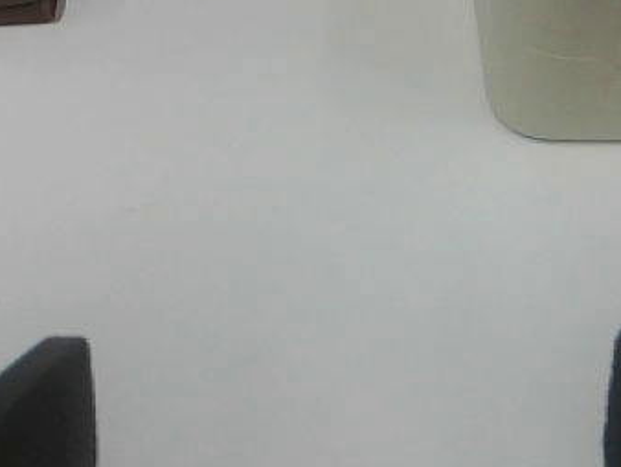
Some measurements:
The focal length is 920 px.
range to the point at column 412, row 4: 0.524 m
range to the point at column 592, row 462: 0.362 m
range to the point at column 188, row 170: 0.458 m
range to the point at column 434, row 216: 0.434 m
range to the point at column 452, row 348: 0.394 m
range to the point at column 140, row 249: 0.431 m
